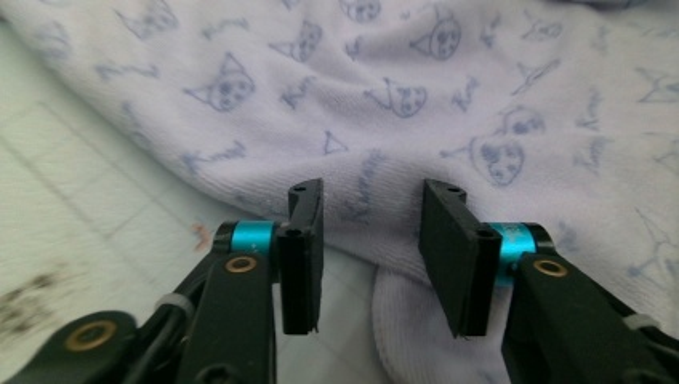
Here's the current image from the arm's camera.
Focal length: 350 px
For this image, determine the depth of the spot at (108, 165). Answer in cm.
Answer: The depth is 13.3 centimetres.
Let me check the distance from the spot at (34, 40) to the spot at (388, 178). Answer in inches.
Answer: Somewhere around 6.0 inches.
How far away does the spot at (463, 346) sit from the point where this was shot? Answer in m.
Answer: Close to 0.091 metres.
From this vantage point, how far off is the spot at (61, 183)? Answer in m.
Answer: Approximately 0.128 metres.
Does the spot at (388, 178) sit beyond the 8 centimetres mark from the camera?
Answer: yep
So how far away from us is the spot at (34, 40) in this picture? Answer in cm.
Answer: About 13.9 centimetres.
